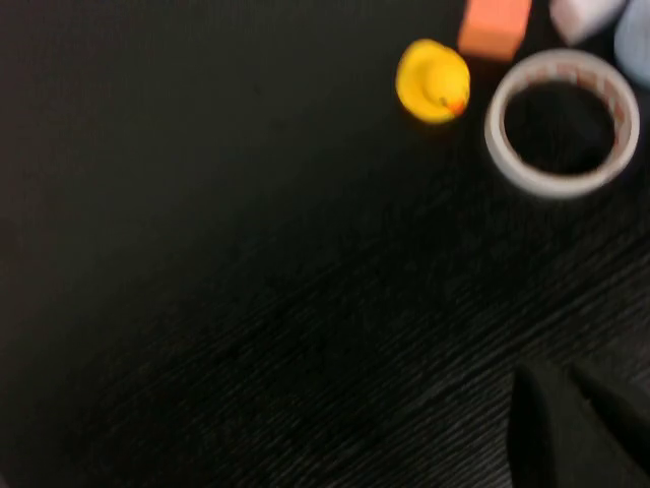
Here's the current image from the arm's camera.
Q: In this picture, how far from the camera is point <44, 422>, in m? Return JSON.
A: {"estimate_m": 0.396}
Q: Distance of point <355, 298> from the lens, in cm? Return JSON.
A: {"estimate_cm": 40.4}
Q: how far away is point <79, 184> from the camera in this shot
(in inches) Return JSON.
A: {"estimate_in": 16.8}
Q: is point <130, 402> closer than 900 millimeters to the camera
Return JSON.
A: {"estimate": true}
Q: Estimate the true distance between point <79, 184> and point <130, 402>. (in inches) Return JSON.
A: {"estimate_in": 6.0}
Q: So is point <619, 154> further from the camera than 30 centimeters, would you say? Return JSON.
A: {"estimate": true}
